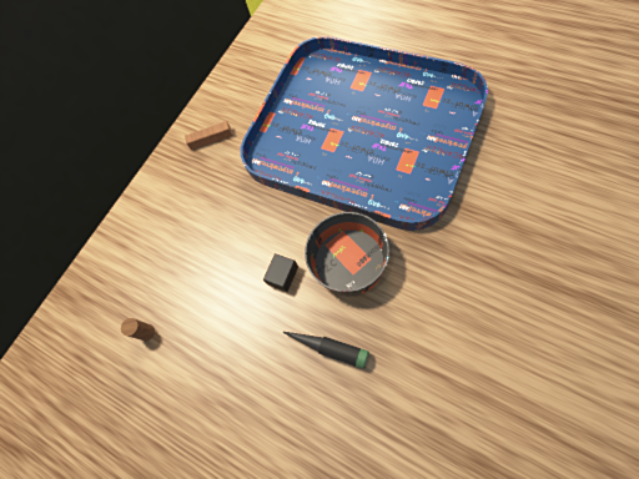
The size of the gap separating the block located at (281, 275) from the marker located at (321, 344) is 42 mm.
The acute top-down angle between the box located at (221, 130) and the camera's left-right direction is 17 deg.
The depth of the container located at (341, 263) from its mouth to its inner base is 34 mm.
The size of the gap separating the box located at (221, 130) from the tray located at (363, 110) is 28 mm.
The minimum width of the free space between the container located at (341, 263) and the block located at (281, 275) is 14 mm.
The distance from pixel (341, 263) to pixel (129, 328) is 225 mm.
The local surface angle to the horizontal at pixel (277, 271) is 0 deg.
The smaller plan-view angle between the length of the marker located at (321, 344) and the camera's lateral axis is 19 deg.
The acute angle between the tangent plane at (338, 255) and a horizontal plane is 0 deg.
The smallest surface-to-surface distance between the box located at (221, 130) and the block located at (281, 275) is 182 mm.
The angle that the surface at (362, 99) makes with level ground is 0 deg.
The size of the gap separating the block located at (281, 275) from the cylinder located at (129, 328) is 131 mm.
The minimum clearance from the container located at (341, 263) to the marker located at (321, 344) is 44 mm.
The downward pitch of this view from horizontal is 66 deg.
